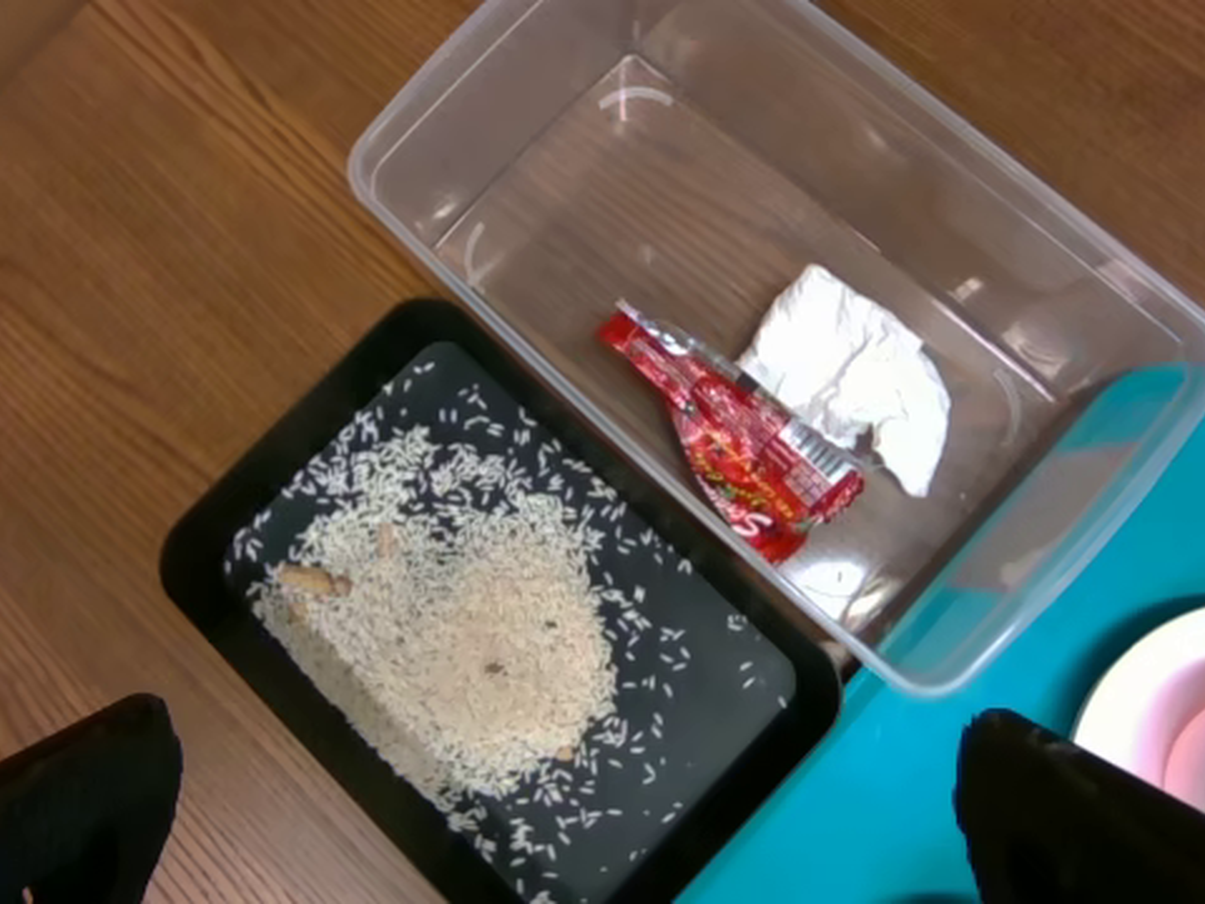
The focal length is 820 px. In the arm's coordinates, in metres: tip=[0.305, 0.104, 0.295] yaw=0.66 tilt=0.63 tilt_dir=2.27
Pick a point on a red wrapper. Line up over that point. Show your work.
Red wrapper: pixel (779, 478)
Where the gripper would land: (587, 632)
Gap right in the image: about 0.085 m
Gap up in the image: about 0.068 m
Image right, in the arm's axes = (cos(yaw), sin(yaw)) = (cos(0.66), sin(0.66)) = (0.790, 0.613)
Image up, in the arm's axes = (-sin(yaw), cos(yaw)) = (-0.613, 0.790)
Move = gap right * image right + gap up * image up = 0.085 * (0.790, 0.613) + 0.068 * (-0.613, 0.790) = (0.025, 0.106) m
New position = tip + move = (0.305, 0.104) + (0.025, 0.106) = (0.330, 0.210) m
Length of the move = sqrt(0.025^2 + 0.106^2) = 0.109 m
Lined up before the move (within 0.02 m)? 0.109 >= 0.02, so no
